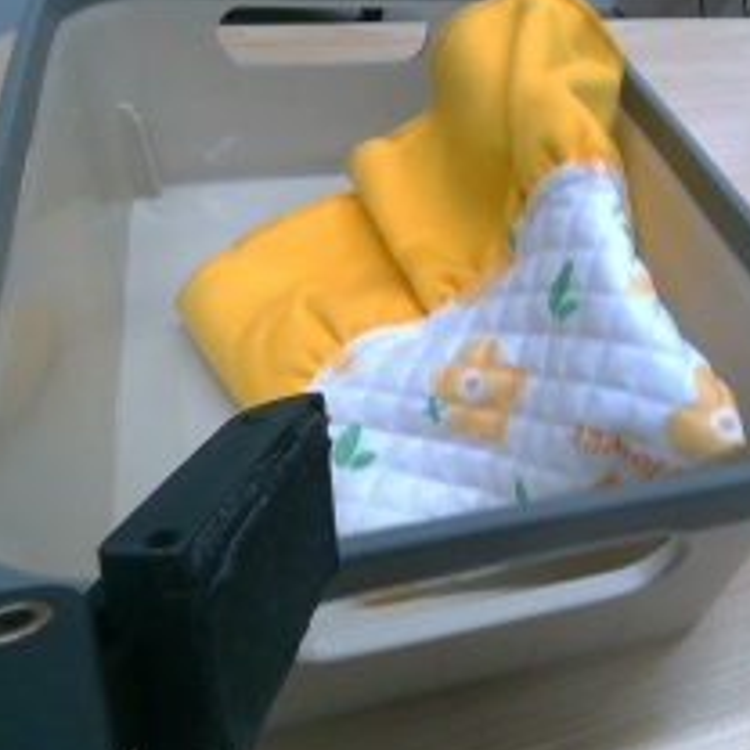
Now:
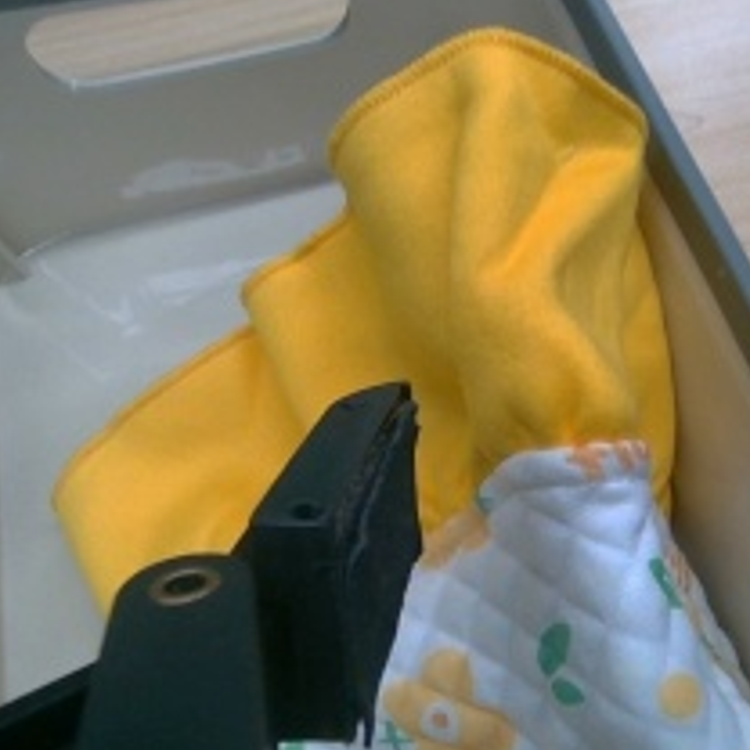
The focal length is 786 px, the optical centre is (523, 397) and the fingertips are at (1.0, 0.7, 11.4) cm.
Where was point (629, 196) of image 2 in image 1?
[612, 90]
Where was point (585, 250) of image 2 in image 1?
[588, 94]
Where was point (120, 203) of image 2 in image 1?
[239, 159]
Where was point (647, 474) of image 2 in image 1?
[622, 187]
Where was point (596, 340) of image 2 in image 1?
[594, 122]
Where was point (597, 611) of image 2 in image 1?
[591, 243]
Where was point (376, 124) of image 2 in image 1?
[463, 28]
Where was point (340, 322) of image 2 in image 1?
[417, 174]
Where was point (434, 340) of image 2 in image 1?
[491, 144]
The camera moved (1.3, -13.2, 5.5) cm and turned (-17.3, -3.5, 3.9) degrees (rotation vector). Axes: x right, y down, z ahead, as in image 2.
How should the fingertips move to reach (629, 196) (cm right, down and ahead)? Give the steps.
Match in image 1: (612, 90)
Lens distortion: small
With the camera's turn undone = (612, 90) rotated by (17.3, 3.5, -3.9) degrees = (649, -245)
Parallax in y = -245 − 196 = -441 px
Pixels from centre = -245 − 397 = -642 px
Depth = (focal length × move down − pixels from centre × move ahead) / parallax = (786 × (-13.2) − (-642) × 5.5) / (-441) = (-10375.2 − (-3531)) / (-441) = -6844.2 / (-441) = 15.5 cm
Right of the camera = (x − centre x) × depth / focal length = (629 − 523) × 15.5 / 786 = 2.1 cm
Down from the camera = (y − centre y) × depth / focal length = (196 − 397) × 15.5 / 786 = -4.0 cm
From the fingertips = (right, down, depth) − fingertips = (2.1, -4.0, 15.5) − (1.0, 0.7, 11.4) = (1.1, -4.7, 4.1) cm
Between the fingers? no
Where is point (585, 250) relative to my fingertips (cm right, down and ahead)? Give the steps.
Match in image 1: (588, 94)
Lens distortion: small
With the camera's turn undone = (588, 94) rotated by (17.3, 3.5, -3.9) degrees = (620, -236)
Parallax in y = -236 − 250 = -486 px
Pixels from centre = -236 − 397 = -633 px
Depth = (focal length × move down − pixels from centre × move ahead) / parallax = (786 × (-13.2) − (-633) × 5.5) / (-486) = (-10375.2 − (-3481.5)) / (-486) = -6893.7 / (-486) = 14.2 cm
Right of the camera = (x − centre x) × depth / focal length = (585 − 523) × 14.2 / 786 = 1.1 cm
Down from the camera = (y − centre y) × depth / focal length = (250 − 397) × 14.2 / 786 = -2.7 cm
From the fingertips = (right, down, depth) − fingertips = (1.1, -2.7, 14.2) − (1.0, 0.7, 11.4) = (0.1, -3.4, 2.8) cm
Between the fingers? no
